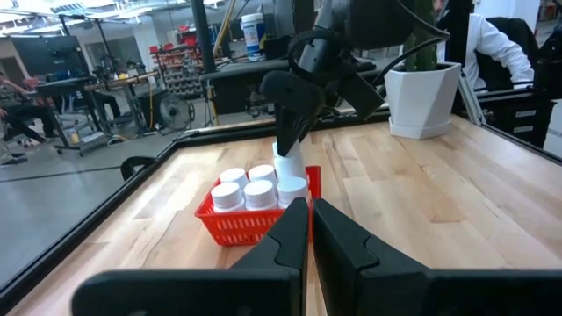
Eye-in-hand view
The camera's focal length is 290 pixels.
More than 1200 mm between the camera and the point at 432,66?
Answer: no
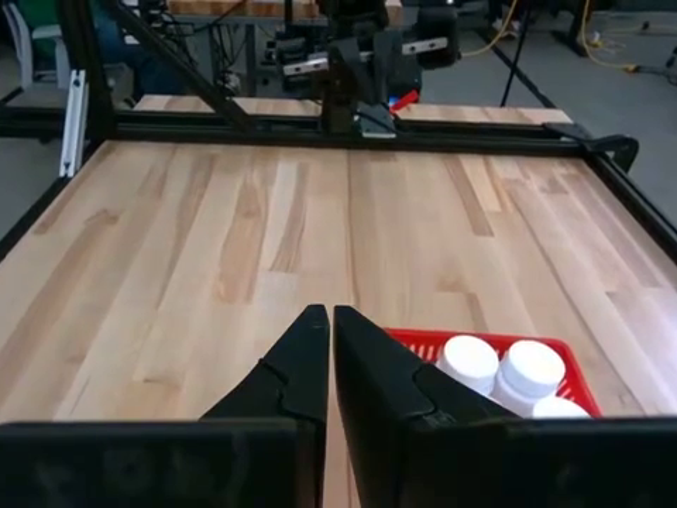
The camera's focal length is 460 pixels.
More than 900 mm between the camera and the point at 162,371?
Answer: no
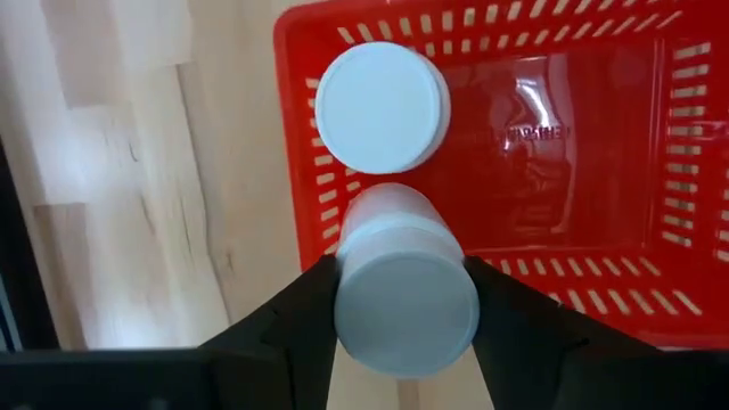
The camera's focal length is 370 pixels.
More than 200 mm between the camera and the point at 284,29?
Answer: no
